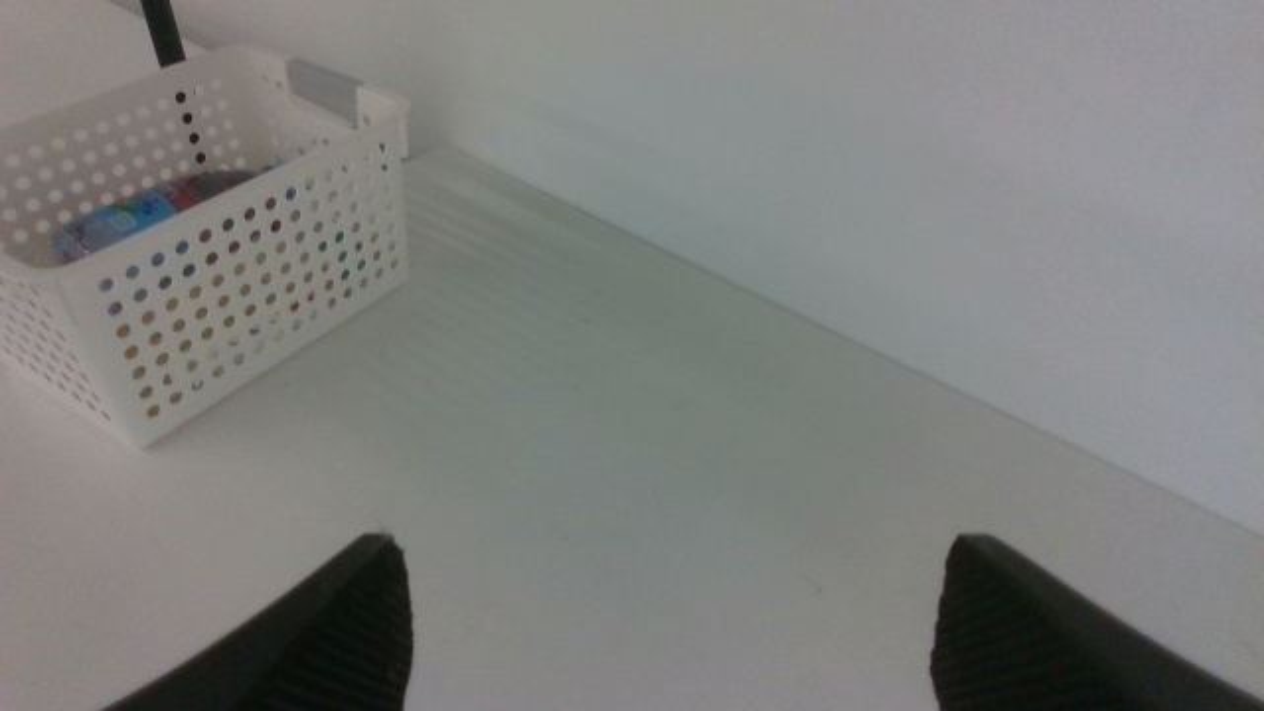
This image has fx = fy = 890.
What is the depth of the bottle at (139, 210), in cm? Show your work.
Physical size ≈ 14.0 cm
Opposite edges: (54, 250), (228, 170)
Apparent size = √((228 - 54)² + (250 - 170)²) = 192 px
Depth = focal length × physical size / apparent size = 890 × 14.0 / 192 = 64.9 cm
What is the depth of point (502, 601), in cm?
48.0
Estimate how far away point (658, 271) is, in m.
0.72
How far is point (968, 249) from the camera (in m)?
0.56
